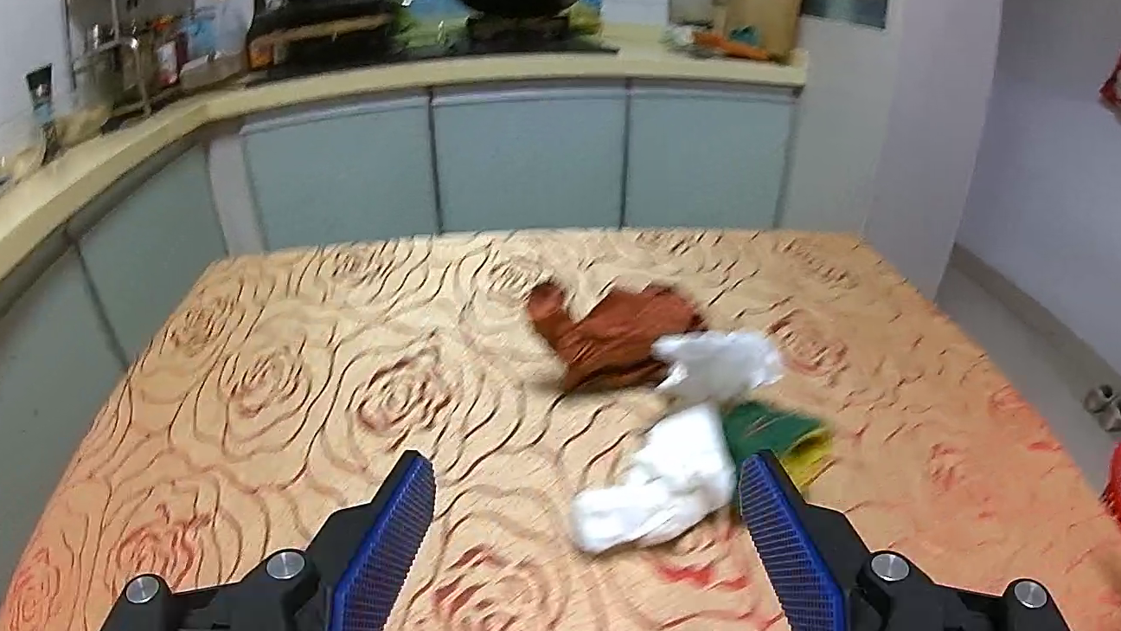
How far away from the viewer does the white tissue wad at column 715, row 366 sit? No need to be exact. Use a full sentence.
The white tissue wad at column 715, row 366 lies at roughly 24 cm from the camera.
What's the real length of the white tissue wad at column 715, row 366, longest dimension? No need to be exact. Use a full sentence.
The estimate for the length of the white tissue wad at column 715, row 366 is 5 cm.
